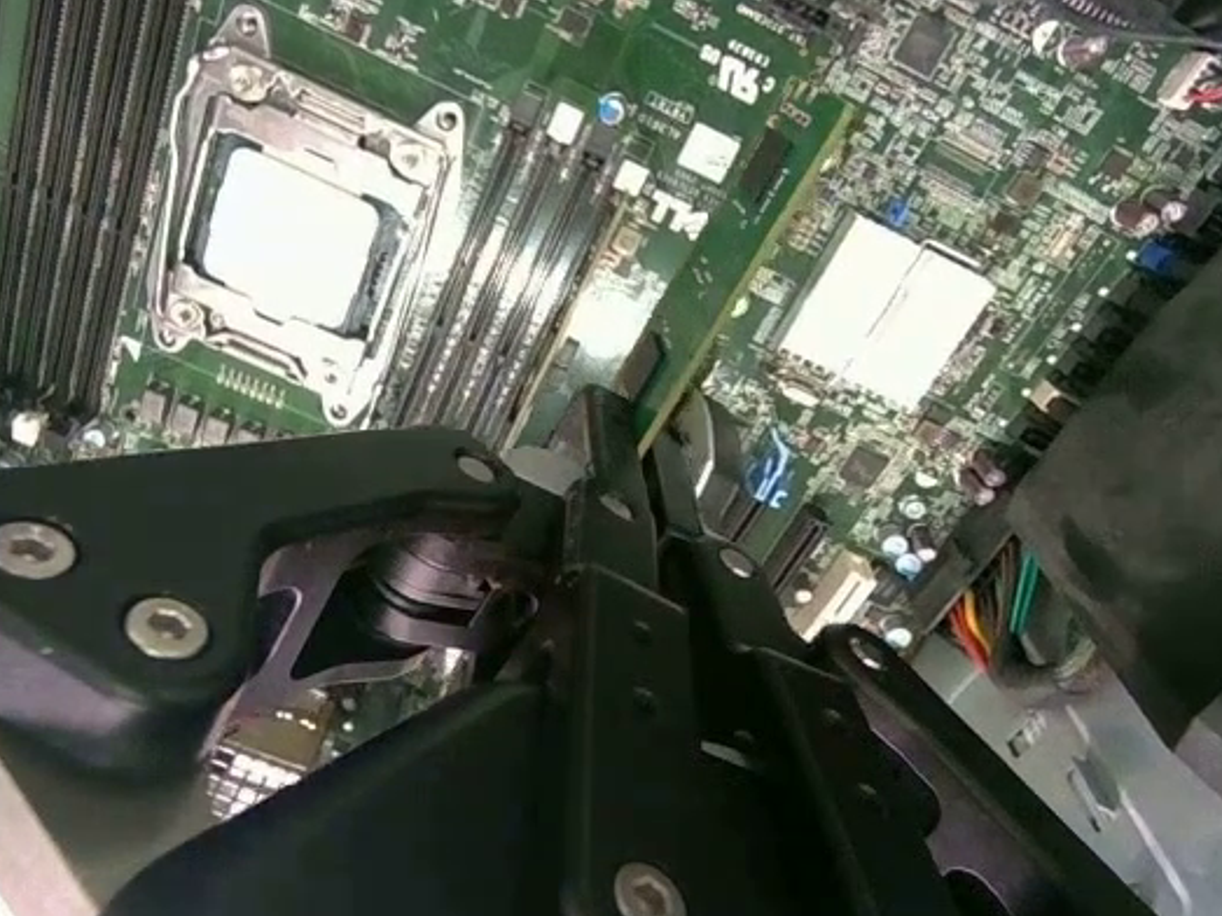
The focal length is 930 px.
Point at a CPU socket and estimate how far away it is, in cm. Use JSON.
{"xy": [307, 206], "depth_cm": 25.3}
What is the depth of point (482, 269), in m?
0.263
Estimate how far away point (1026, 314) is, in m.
0.260
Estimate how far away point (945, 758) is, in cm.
10.5
